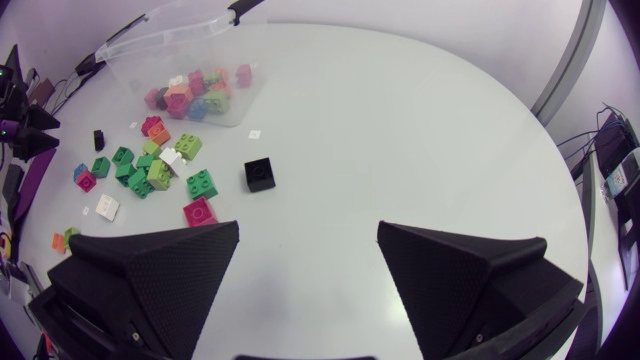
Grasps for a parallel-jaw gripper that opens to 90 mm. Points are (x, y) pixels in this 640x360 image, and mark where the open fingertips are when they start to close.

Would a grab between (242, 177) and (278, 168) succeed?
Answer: Yes

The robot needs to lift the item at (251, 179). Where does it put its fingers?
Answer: [[240, 183], [282, 173]]

